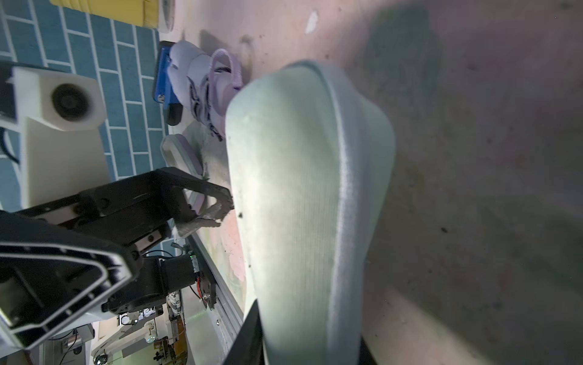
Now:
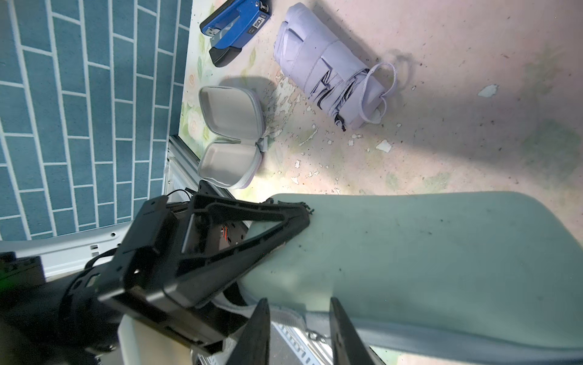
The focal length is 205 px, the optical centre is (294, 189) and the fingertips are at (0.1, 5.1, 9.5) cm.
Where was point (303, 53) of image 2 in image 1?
[179, 79]
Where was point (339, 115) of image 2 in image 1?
[211, 125]
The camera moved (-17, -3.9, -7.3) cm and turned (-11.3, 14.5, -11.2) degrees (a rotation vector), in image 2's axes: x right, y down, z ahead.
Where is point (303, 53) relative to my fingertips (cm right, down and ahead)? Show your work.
In image 1: (179, 79)
Lens distortion: small
With the camera's turn undone = (179, 79) rotated by (11.3, -14.5, 11.2) degrees = (108, -50)
Parallax in x = 108 − 303 = -195 px
Pixels from centre = 108 − 294 = -186 px
Depth = (focal length × move right − pixels from centre × move ahead) ÷ parallax = (205 × (-17) − (-186) × (-7.3)) ÷ (-195) = (-3485 − 1357.8) ÷ (-195) = -4842.8 ÷ (-195) = 24.8 cm
Right of the camera ≈ 1.2 cm
Down from the camera ≈ -15.3 cm
From the fingertips = (right, down, depth) − fingertips = (1.2, -15.3, 24.8) − (0.1, 5.1, 9.5) = (1.1, -20.4, 15.3) cm
Would closing now pinch that exact spot? no
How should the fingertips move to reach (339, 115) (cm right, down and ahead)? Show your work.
In image 1: (211, 125)
Lens distortion: small
With the camera's turn undone = (211, 125) rotated by (11.3, -14.5, 11.2) degrees = (152, 37)
Parallax in x = 152 − 339 = -187 px
Pixels from centre = 152 − 294 = -142 px
Depth = (focal length × move right − pixels from centre × move ahead) ÷ parallax = (205 × (-17) − (-142) × (-7.3)) ÷ (-187) = (-3485 − 1036.6) ÷ (-187) = -4521.6 ÷ (-187) = 24.2 cm
Right of the camera ≈ 5.3 cm
Down from the camera ≈ -8.1 cm
From the fingertips = (right, down, depth) − fingertips = (5.3, -8.1, 24.2) − (0.1, 5.1, 9.5) = (5.2, -13.2, 14.7) cm
Would closing now pinch that exact spot? no
